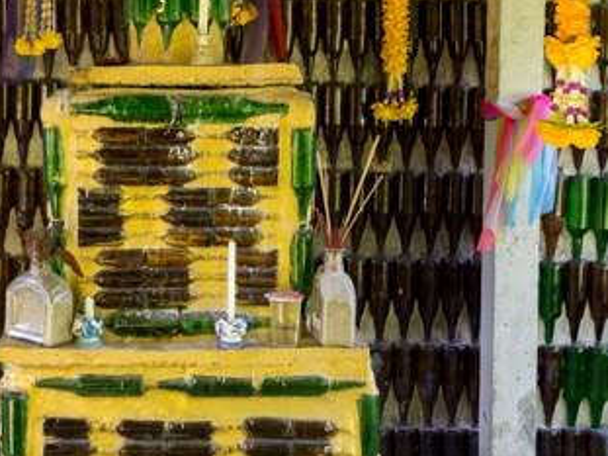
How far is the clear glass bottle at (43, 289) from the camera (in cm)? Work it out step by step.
Opposite edges: (41, 230), (38, 345)
Physical size ≈ 34.2 cm
Apparent size = √((41 - 38)² + (345 - 230)²) = 115 px
Focal length ≈ 1150 px
Distance = focal length × physical size / apparent size = 1150 × 34.2 / 115 = 342.0 cm
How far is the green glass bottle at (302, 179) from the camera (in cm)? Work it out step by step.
Opposite edges: (304, 128), (303, 219)
Physical size ≈ 28.6 cm
Apparent size = √((304 - 303)² + (219 - 128)²) = 91 px
Distance = focal length × physical size / apparent size = 1150 × 28.6 / 91 = 361.4 cm
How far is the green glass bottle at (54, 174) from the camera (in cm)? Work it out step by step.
Opposite edges: (52, 126), (54, 220)
Physical size ≈ 29.4 cm
Apparent size = √((54 - 52)² + (220 - 126)²) = 94 px
Distance = focal length × physical size / apparent size = 1150 × 29.4 / 94 = 359.7 cm
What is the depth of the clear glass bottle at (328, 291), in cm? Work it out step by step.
Opposite edges: (332, 248), (331, 346)
Physical size ≈ 29.1 cm
Apparent size = √((332 - 331)² + (346 - 248)²) = 98 px
Distance = focal length × physical size / apparent size = 1150 × 29.1 / 98 = 341.5 cm
